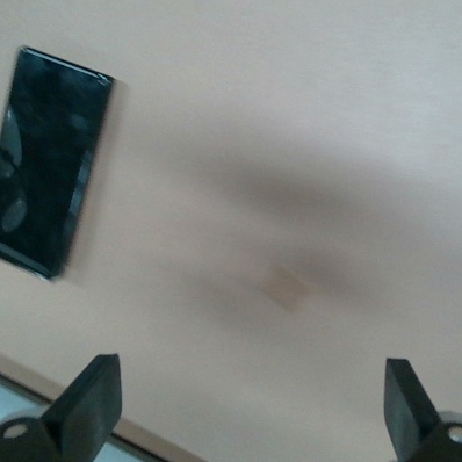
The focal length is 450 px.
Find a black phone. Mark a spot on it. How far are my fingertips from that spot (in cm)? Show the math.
Where the fingertips would meet: at (256, 367), depth ≈ 16.4 cm
Black phone: at (57, 102), depth ≈ 32.0 cm
Ahead = object depth - fingertip depth = 32.0 - 16.4 = 15.6 cm
Right of the fingertips ≈ -15.3 cm
Down from the fingertips ≈ -13.2 cm
Straight-line distance = √(ahead² + right² + down²) = √(15.6² + (-15.3)² + (-13.2)²) = 25.5 cm
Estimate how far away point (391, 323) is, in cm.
30.9
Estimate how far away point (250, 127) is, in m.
0.30
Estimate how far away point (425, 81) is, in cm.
28.2
